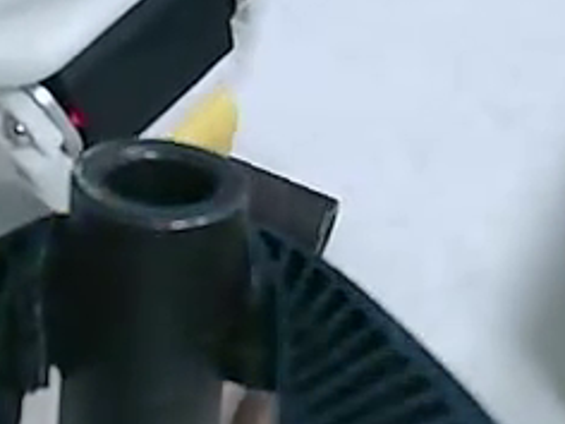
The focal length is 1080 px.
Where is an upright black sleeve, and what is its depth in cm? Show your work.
Position in the image: (156, 394)
Edges: (46, 322), (254, 313)
Apparent size = √((254 − 46)² + (322 − 313)²) = 208 px
Physical size ≈ 2.2 cm
Distance = focal length × physical size ÷ apparent size = 1080 × 2.2 ÷ 208 = 11.4 cm
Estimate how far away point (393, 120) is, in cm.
28.4
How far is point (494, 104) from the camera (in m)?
0.29
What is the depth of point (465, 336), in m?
0.23
